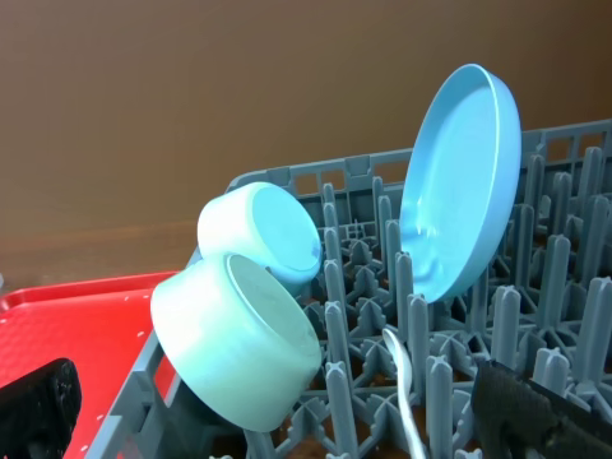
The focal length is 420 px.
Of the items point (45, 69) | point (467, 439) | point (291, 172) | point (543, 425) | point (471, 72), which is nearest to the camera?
point (543, 425)

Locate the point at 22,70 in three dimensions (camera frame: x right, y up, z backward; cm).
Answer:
(-41.6, 23.3, -57.3)

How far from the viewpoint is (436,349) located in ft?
1.059

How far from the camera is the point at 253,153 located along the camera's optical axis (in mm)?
609

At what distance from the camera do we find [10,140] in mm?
624

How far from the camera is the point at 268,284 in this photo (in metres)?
0.280

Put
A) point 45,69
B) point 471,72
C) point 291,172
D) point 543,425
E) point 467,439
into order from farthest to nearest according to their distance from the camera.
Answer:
point 45,69 → point 291,172 → point 471,72 → point 467,439 → point 543,425

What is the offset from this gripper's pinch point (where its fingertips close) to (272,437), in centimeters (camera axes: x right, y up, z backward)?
(-1.7, -11.2, -19.4)

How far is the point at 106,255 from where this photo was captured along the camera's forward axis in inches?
23.29

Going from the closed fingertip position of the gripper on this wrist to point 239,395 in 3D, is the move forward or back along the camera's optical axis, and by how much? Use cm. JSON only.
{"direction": "forward", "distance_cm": 12.4}

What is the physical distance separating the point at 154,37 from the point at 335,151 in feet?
0.963

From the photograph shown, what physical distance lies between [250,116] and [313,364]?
0.424 m

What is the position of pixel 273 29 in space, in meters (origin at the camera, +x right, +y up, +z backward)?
(-0.043, 0.260, -0.534)

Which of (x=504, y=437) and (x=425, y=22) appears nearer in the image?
(x=504, y=437)

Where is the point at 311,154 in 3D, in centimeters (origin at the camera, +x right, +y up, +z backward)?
(0.7, 10.9, -60.5)

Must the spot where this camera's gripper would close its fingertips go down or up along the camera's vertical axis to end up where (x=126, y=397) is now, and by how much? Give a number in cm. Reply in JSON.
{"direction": "down", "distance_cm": 5.8}

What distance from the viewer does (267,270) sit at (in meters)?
0.299

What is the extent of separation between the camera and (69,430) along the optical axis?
3.43 inches

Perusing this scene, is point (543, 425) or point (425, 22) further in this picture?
point (425, 22)

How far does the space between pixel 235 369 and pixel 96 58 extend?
533 mm

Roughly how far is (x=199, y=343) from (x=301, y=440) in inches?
4.70

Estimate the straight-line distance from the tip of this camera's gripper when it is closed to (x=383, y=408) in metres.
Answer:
0.200

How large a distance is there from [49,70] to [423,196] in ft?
1.803

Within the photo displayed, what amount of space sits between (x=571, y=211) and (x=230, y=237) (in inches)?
14.02

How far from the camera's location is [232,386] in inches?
8.56

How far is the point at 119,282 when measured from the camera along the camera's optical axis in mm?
492
